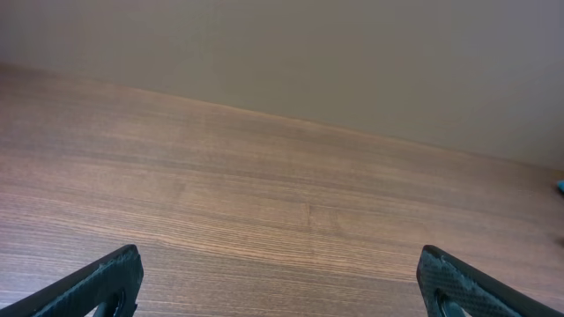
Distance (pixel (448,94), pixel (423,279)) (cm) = 59.8
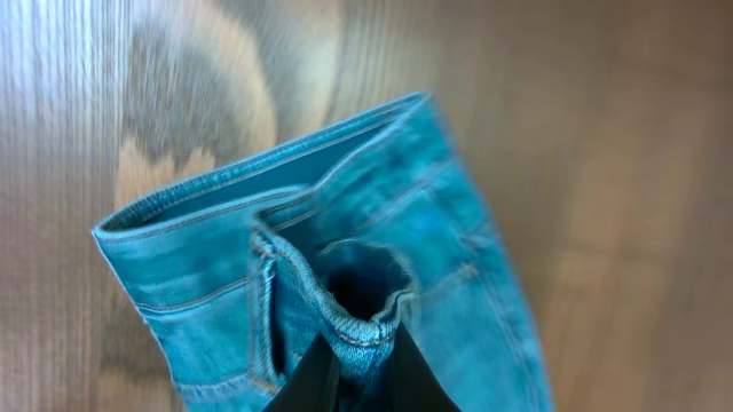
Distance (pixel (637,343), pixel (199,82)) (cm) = 35.3
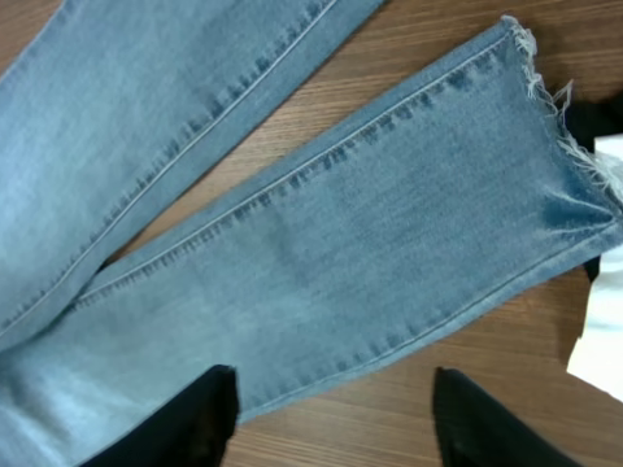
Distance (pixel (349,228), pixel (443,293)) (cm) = 7.3
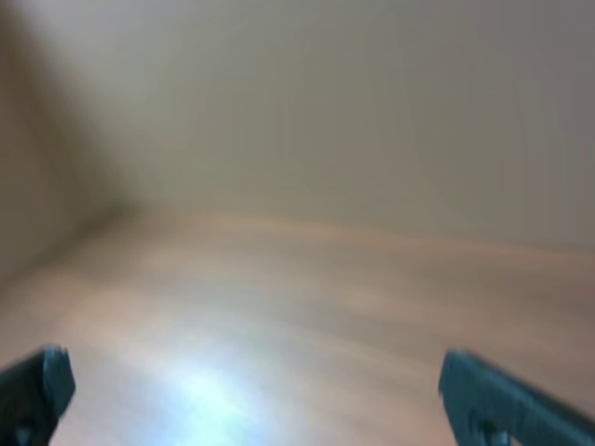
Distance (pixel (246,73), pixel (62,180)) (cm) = 60.7
